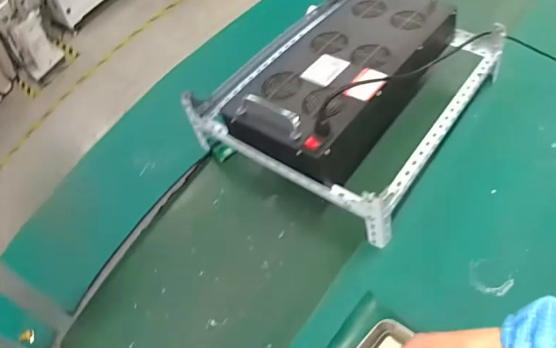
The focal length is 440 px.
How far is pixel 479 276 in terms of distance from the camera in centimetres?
63.7

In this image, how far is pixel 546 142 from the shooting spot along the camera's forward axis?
2.485 ft

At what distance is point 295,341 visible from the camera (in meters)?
0.664

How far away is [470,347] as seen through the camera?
353 mm

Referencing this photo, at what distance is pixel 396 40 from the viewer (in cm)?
79.3

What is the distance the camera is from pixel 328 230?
2.533 ft

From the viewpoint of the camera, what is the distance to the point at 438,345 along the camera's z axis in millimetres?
374

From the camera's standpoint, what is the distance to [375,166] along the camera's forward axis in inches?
32.89
